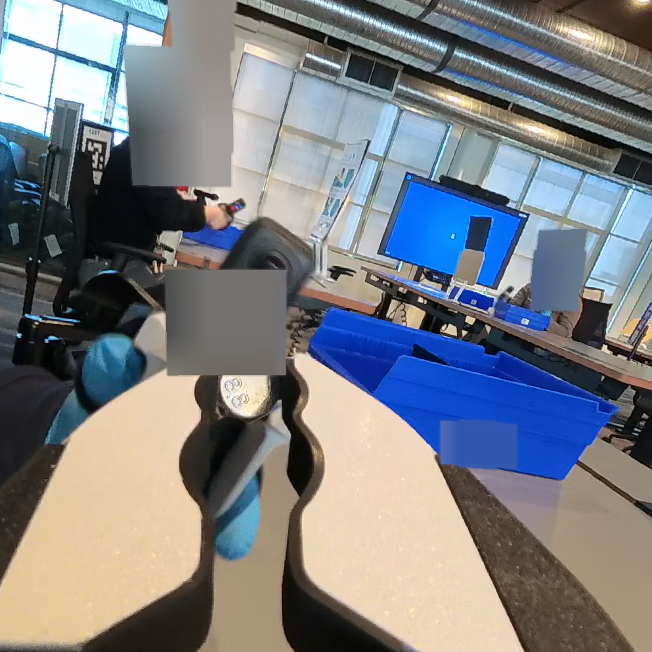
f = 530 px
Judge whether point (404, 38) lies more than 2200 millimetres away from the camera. yes
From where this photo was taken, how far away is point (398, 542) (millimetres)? It's 77 millimetres away.
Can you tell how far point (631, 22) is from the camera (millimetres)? About 4853 millimetres.
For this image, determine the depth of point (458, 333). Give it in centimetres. Approximately 496.1 centimetres.
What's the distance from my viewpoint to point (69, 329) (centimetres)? Roughly 55.5 centimetres.
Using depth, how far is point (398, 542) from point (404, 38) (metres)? About 5.540 metres, straight-line.
